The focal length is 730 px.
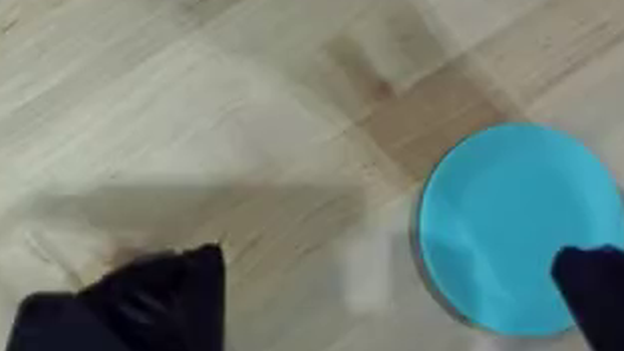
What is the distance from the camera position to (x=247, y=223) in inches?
15.36

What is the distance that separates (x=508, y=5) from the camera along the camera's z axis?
17.08 inches

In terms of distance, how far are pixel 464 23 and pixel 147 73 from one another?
0.180 meters

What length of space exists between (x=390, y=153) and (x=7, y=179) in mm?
207

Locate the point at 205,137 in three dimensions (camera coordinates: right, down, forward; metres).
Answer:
(-0.058, -0.021, 0.392)

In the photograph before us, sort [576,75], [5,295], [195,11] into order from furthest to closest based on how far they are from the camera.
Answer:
[576,75] > [195,11] > [5,295]

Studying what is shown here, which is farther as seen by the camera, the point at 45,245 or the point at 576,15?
the point at 576,15

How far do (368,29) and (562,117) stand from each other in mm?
120

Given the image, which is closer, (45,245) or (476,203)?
(45,245)

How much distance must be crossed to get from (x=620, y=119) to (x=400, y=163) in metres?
0.130

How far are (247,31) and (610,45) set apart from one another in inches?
8.14

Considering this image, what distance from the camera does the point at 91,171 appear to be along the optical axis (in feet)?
1.242

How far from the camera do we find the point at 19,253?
36.6cm

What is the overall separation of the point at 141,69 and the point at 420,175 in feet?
0.534

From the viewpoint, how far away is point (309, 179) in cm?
40.0

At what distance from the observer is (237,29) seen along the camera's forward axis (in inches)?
15.87

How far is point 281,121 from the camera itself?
1.315ft

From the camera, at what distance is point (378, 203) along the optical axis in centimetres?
40.5

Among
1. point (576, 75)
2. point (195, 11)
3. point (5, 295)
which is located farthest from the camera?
point (576, 75)

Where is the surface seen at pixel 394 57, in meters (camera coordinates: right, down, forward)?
(0.045, -0.065, 0.418)

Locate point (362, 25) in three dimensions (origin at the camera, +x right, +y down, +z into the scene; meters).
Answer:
(0.027, -0.083, 0.417)

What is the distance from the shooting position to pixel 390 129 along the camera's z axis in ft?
1.350
